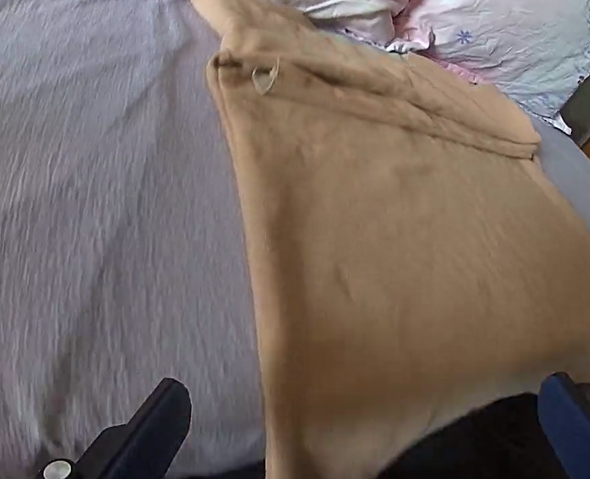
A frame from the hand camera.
(1) Locate a lilac bed cover and estimate the distance from the camera (cm).
Solution: (24, 196), 16 centimeters
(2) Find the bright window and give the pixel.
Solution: I can't tell, because I don't see any bright window.
